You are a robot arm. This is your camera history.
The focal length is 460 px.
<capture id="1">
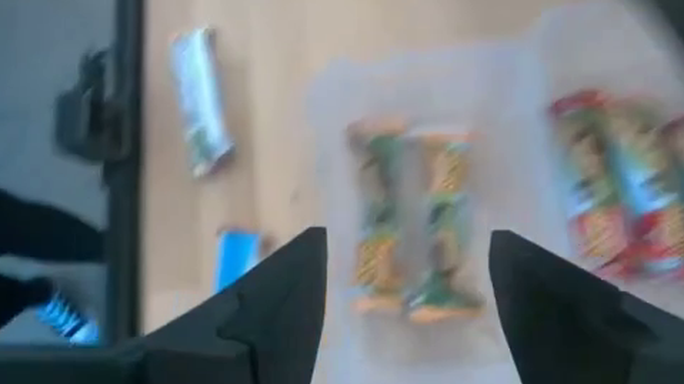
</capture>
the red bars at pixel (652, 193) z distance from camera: 28 centimetres
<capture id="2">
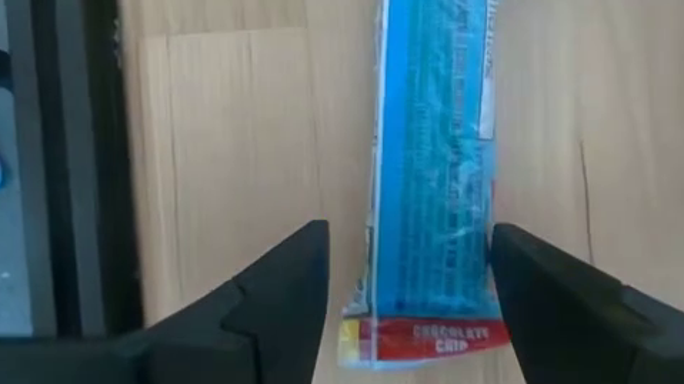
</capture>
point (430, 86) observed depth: 10 centimetres
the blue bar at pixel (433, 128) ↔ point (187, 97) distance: 6 centimetres
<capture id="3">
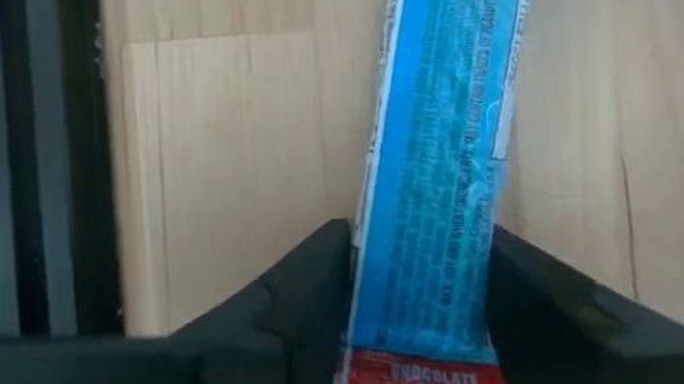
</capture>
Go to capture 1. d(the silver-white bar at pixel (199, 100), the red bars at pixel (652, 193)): 33 centimetres
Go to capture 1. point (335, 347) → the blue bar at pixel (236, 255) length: 9 centimetres
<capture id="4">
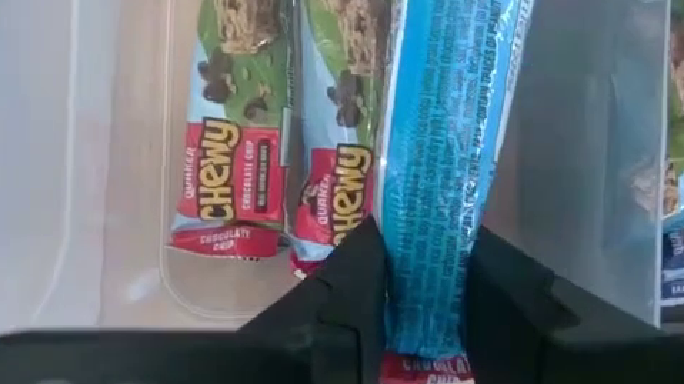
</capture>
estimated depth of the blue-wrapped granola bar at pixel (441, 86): 8 centimetres
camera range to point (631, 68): 11 centimetres
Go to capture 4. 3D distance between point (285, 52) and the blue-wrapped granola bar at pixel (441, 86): 8 centimetres
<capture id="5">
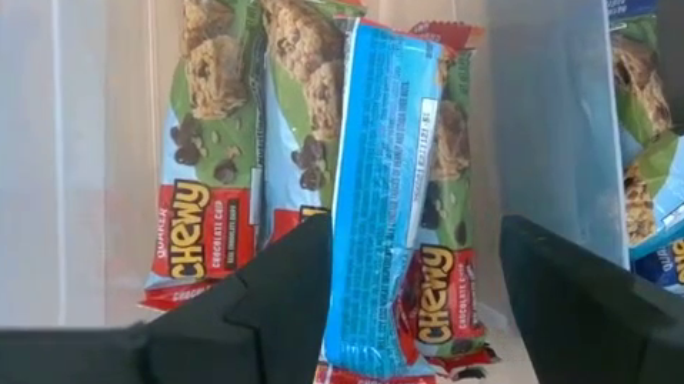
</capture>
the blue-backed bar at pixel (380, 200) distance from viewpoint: 14 centimetres
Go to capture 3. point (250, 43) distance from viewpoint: 10 centimetres
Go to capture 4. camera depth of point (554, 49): 15 centimetres
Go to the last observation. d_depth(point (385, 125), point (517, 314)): 4 centimetres
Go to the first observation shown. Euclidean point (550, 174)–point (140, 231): 31 centimetres
